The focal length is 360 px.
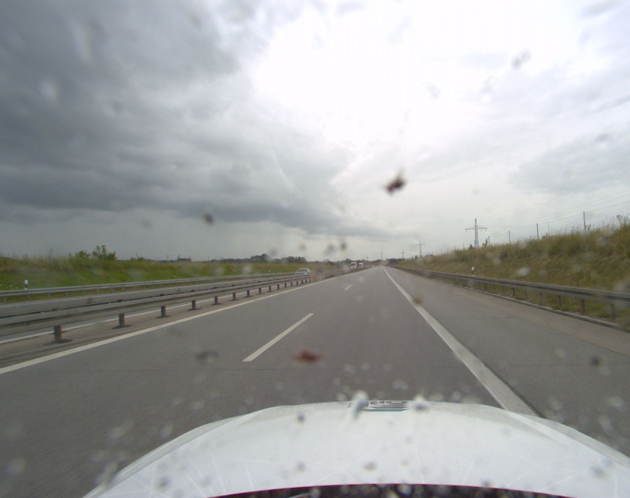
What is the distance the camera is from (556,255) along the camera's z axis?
1649 centimetres

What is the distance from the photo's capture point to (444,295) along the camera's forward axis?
16.8 m

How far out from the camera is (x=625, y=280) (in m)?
9.65

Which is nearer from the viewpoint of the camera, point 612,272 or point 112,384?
point 112,384

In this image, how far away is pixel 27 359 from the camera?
7180 mm

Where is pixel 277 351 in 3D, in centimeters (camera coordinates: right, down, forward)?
(-61, 183, 670)

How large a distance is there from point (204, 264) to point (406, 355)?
52.0 metres

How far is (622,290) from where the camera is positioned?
29.8ft

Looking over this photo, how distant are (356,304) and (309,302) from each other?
2197 millimetres

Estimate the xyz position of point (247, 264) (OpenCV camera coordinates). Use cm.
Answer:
(-1192, 302, 7192)

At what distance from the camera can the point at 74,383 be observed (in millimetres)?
5432

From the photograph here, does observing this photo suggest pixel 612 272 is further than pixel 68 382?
Yes

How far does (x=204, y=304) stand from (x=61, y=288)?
47.0ft

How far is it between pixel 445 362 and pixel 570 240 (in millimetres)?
14077

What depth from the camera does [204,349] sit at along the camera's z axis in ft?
23.6

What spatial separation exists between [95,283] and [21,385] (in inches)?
1173

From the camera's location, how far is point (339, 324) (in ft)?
30.8

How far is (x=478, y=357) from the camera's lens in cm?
551

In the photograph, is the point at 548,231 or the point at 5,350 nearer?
the point at 5,350

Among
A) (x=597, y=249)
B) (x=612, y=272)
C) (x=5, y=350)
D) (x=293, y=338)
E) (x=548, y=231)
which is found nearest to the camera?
(x=293, y=338)

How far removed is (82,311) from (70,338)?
3.08 ft

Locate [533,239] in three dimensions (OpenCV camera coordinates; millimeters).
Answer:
(13043, -590, 19868)

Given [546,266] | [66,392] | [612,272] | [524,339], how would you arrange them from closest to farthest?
1. [66,392]
2. [524,339]
3. [612,272]
4. [546,266]
